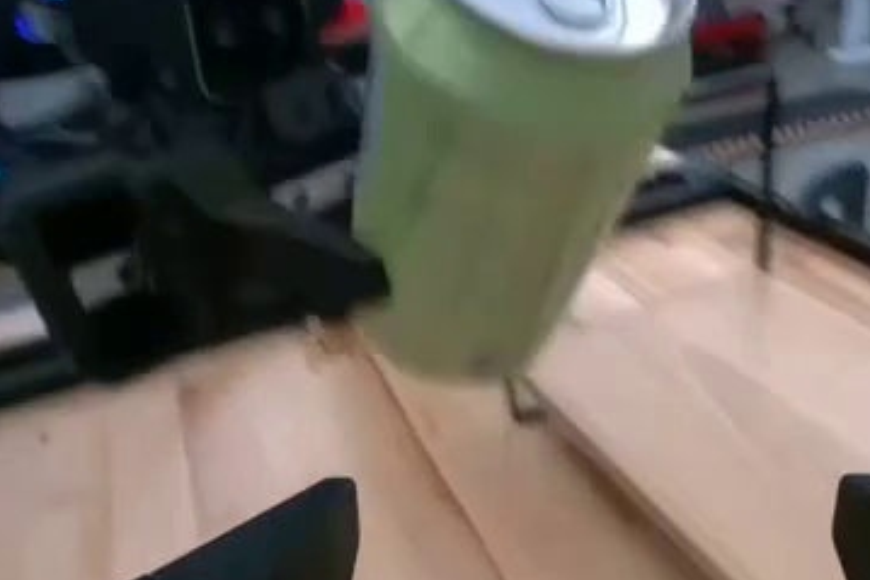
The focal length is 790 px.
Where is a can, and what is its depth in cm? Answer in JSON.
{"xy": [529, 32], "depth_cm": 13.5}
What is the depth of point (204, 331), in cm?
23.1
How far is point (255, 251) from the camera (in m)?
0.208
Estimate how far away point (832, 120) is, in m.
3.609
